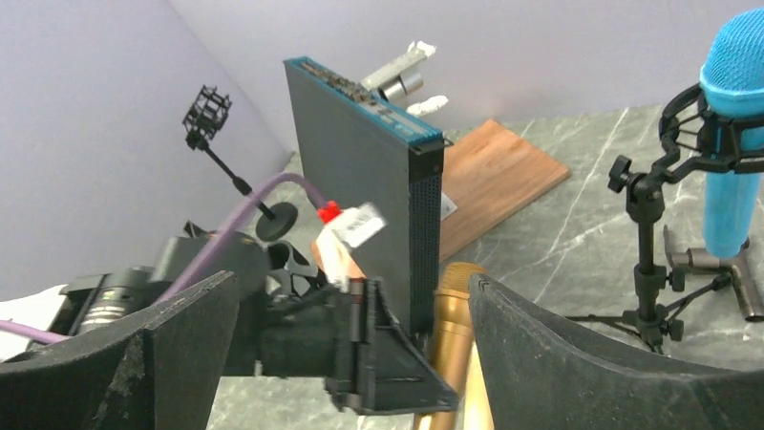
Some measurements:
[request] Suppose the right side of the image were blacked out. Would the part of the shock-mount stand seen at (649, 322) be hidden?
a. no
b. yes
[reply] b.
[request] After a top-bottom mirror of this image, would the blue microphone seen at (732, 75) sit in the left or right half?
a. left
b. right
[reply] b.
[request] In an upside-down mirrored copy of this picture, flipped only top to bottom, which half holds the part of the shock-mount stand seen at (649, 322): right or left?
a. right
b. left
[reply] a.
